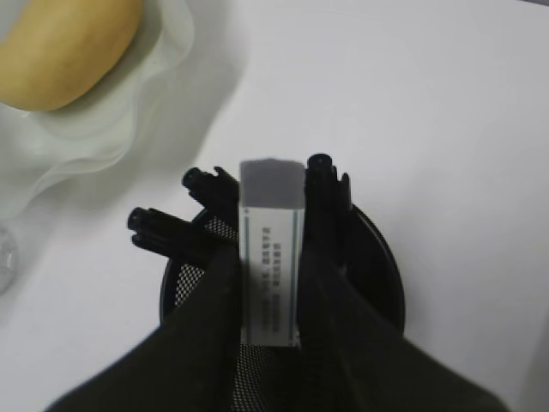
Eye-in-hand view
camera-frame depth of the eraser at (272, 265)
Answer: 106mm
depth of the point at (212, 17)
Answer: 295mm
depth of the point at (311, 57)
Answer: 262mm
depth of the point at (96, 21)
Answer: 268mm
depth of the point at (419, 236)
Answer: 210mm
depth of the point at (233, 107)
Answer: 269mm
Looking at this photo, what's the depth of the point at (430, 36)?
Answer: 241mm
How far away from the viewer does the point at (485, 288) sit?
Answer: 198mm
